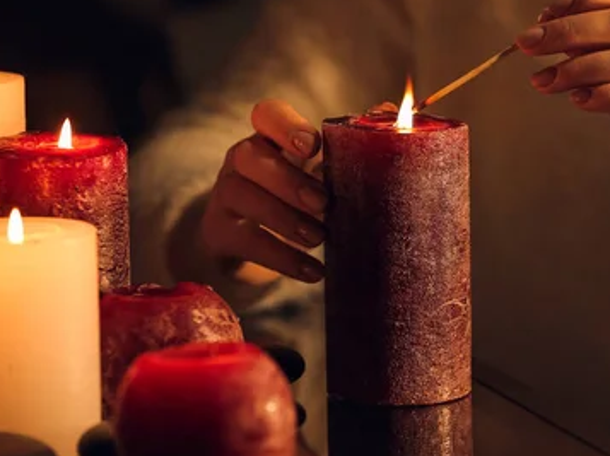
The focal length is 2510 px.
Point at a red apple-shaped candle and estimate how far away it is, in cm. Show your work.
Pixel: (205, 426)
Endpoints: (115, 426), (294, 426)
Size in pixels = 294 - 115 = 179 px
Real size ≈ 7.6 cm
Distance = focal length × real size / size in pixels = 2510 × 7.6 / 179 = 106.6 cm
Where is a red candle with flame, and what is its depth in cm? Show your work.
Pixel: (398, 258)
Endpoints: (398, 402), (409, 87)
Size in pixels = √((409 - 398)² + (402 - 87)²) = 315 px
Real size ≈ 15.0 cm
Distance = focal length × real size / size in pixels = 2510 × 15.0 / 315 = 119.5 cm
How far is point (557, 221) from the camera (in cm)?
176.1
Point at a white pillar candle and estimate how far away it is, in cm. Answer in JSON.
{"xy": [21, 328], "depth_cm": 110.9}
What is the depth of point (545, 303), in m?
1.774
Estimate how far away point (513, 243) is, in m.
1.780
